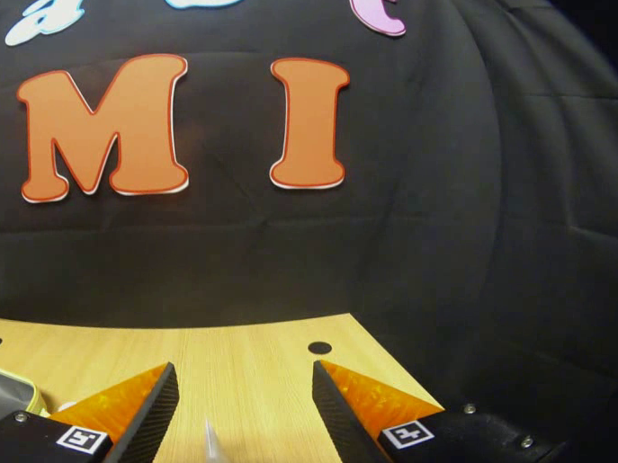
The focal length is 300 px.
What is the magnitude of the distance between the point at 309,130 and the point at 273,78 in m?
0.137

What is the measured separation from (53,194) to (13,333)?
0.467 meters

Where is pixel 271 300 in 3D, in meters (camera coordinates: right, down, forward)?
(-0.083, 0.181, 0.643)

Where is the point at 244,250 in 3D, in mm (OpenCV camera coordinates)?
(-131, 44, 573)

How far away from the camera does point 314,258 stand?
645mm

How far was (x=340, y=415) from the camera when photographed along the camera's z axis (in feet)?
0.320

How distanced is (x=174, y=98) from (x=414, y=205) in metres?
0.595

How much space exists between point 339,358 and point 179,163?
54.2 cm

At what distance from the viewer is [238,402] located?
39.9 cm

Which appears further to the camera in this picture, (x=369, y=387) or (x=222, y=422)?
(x=222, y=422)

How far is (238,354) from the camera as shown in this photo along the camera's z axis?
54.1cm

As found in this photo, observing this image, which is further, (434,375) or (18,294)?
(434,375)

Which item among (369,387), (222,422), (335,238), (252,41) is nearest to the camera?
(369,387)

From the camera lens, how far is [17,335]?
1.263 ft

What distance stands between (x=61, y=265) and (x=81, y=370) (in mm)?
261

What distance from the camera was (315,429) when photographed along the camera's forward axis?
351 millimetres

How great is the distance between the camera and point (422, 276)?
2.332ft

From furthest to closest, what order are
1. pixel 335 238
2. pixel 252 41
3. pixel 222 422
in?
pixel 335 238, pixel 252 41, pixel 222 422

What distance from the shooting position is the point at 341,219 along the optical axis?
25.10 inches

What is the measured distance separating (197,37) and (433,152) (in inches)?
23.48

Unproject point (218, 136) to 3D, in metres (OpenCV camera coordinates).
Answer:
(-0.155, -0.198, 0.475)

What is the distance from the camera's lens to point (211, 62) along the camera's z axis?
42.3 cm

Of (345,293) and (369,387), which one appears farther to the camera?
(345,293)
